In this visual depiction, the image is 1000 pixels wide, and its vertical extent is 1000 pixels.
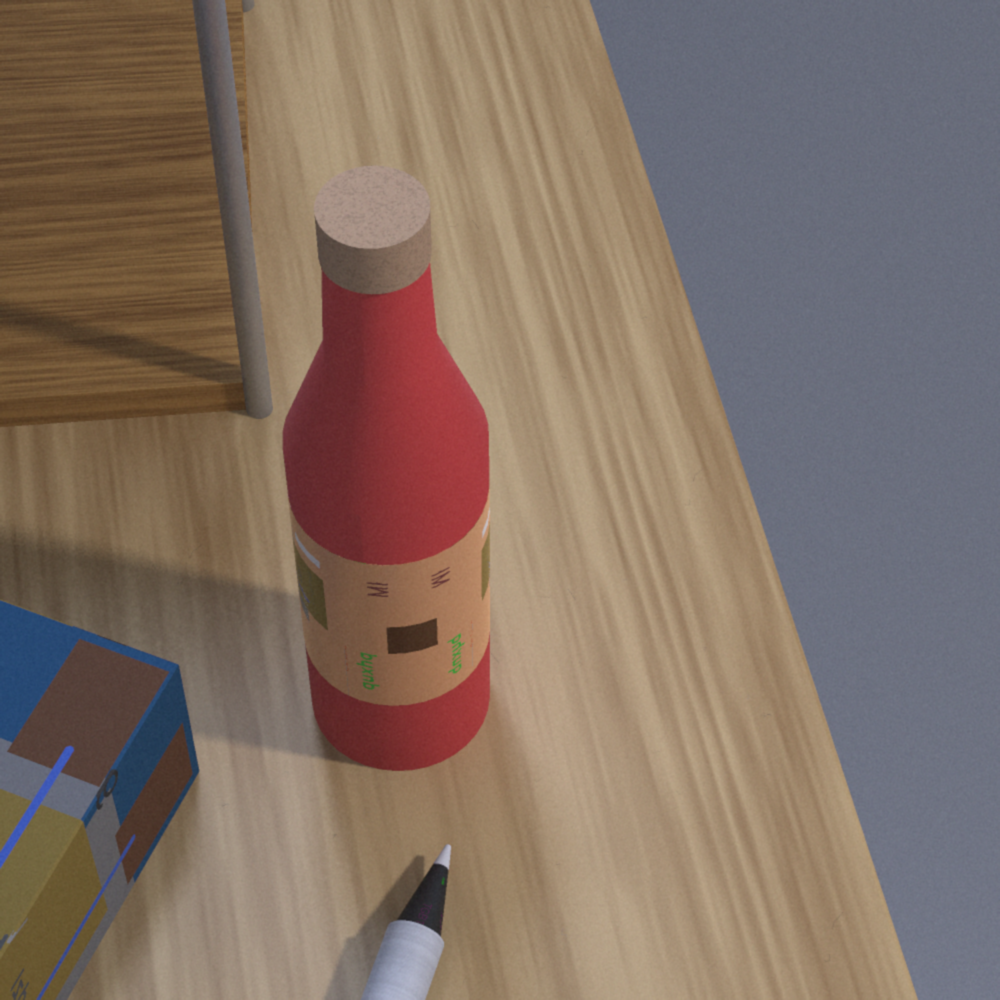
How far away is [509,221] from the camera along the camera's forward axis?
36.12 inches

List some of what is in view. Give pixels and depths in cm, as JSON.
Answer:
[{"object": "bottle", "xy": [388, 491], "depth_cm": 65.0}]

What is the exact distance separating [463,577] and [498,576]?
118 mm

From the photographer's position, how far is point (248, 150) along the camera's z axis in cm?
93.7

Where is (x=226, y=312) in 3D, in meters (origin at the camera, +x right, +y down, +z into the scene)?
(-0.102, -0.070, 0.867)

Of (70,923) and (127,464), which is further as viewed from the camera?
(127,464)

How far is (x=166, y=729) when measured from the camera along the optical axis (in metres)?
0.720

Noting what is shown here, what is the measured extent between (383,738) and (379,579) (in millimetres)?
88

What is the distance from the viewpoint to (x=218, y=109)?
73.4cm

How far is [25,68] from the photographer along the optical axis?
0.948 metres

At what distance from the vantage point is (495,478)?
2.751 ft

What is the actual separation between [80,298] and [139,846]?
236mm

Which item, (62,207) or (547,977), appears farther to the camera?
(62,207)

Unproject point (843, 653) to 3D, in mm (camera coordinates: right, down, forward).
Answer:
(269, 120, 1817)

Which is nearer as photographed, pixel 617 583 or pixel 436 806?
pixel 436 806

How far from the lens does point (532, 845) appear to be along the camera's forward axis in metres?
0.747

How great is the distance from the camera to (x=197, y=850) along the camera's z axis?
74.6 cm

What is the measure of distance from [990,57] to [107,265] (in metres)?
1.531
